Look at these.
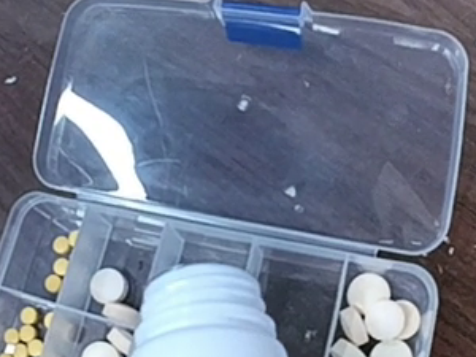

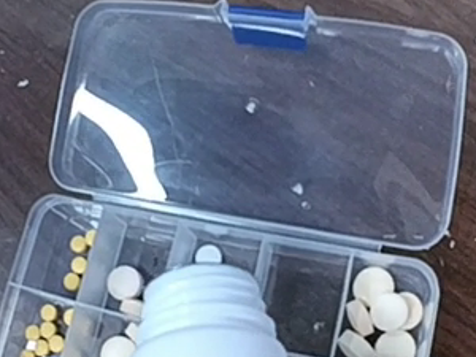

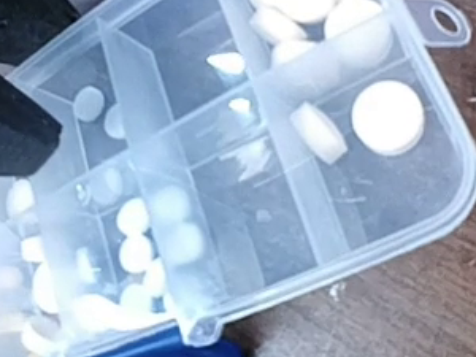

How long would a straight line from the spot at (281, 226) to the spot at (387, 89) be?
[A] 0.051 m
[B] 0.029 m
[B]
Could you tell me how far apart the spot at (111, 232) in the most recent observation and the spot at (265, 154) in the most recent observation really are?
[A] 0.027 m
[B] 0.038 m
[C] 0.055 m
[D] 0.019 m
[B]
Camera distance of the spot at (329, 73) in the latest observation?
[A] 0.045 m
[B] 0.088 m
[B]
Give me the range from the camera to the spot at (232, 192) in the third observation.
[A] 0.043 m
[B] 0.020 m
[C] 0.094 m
[C]
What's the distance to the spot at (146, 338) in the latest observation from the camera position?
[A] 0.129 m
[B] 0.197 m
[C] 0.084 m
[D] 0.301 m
[C]
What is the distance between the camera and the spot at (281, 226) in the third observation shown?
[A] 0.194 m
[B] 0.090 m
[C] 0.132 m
[B]
